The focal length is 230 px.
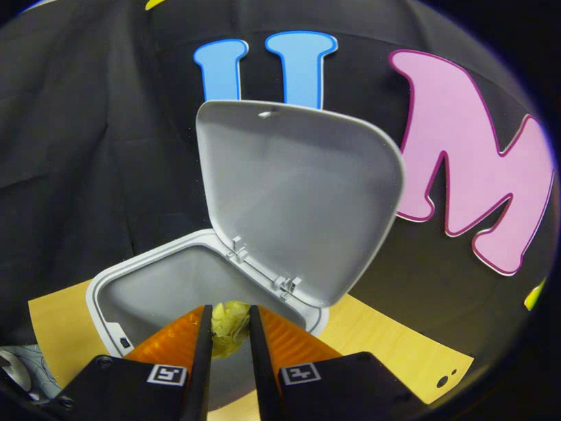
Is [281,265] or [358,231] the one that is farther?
[281,265]

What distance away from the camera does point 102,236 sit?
71.5 centimetres

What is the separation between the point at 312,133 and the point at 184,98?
1.525 feet

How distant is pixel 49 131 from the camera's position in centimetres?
38.1

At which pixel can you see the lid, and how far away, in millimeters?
[295, 189], 179 millimeters

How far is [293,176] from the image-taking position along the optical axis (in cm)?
17.4

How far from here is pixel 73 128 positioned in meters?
0.405

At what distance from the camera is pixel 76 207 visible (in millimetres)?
605

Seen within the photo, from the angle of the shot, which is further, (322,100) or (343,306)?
(343,306)

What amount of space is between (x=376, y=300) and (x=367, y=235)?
0.442 metres

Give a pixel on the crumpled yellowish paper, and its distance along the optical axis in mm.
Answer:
[228,321], 116 mm

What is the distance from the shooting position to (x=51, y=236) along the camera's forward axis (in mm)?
609

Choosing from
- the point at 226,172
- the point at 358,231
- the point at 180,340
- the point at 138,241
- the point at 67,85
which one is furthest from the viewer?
the point at 138,241

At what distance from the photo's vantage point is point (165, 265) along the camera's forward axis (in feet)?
0.785

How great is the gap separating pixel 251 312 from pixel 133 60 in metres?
0.668

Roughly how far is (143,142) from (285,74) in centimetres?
45.3

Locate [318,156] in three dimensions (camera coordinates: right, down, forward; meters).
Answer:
(0.028, -0.043, 0.151)

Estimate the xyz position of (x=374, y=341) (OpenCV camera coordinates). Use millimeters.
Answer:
(267, 355, 420)

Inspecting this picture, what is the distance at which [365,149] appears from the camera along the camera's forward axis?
126 millimetres
